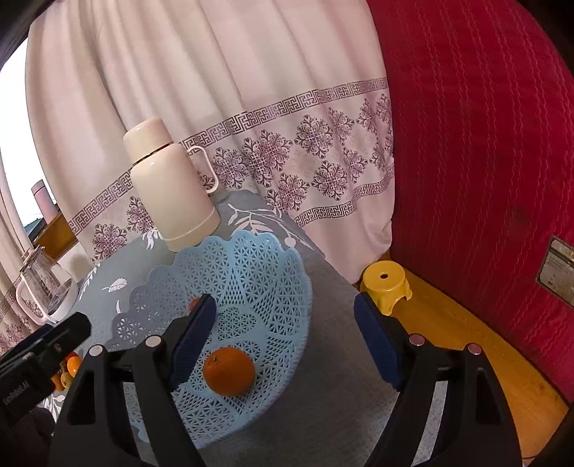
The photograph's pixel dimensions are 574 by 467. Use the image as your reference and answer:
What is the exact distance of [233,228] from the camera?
364 mm

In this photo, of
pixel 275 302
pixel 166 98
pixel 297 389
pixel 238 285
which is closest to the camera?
pixel 297 389

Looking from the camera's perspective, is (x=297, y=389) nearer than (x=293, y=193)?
Yes

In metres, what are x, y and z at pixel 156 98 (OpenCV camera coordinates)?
(-0.353, -0.379, 0.444)

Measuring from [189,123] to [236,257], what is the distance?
1.595ft

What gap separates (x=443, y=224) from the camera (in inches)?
28.40

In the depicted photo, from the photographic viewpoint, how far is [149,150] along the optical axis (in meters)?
0.303

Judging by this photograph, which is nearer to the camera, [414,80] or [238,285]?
[238,285]

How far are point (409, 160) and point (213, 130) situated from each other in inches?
30.11

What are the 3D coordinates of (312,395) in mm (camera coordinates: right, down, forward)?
(19, 107, 120)

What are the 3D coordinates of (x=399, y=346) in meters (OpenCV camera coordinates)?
(0.043, 0.041, 0.068)

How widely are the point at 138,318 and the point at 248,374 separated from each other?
0.153 m

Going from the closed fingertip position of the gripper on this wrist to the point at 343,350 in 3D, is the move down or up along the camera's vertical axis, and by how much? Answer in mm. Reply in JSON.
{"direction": "down", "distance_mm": 46}

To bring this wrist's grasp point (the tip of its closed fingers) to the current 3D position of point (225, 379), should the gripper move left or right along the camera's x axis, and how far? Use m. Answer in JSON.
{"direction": "left", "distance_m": 0.043}

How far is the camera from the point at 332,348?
14.7 centimetres

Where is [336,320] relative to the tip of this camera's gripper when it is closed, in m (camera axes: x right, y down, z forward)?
(0.041, 0.032, 0.039)

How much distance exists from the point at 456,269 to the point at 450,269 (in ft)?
0.124

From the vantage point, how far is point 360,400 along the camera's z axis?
0.104 metres

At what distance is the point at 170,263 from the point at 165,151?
196mm

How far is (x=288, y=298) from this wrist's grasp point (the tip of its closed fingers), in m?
0.054

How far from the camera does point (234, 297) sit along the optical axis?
0.232 m

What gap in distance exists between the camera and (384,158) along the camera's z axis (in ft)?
2.680

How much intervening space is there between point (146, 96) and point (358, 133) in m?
0.715

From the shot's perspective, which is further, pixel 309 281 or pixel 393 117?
pixel 393 117

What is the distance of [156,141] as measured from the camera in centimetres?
30.7

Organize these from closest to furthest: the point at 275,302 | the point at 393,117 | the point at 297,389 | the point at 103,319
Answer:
the point at 297,389
the point at 275,302
the point at 103,319
the point at 393,117

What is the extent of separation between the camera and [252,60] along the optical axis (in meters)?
0.508
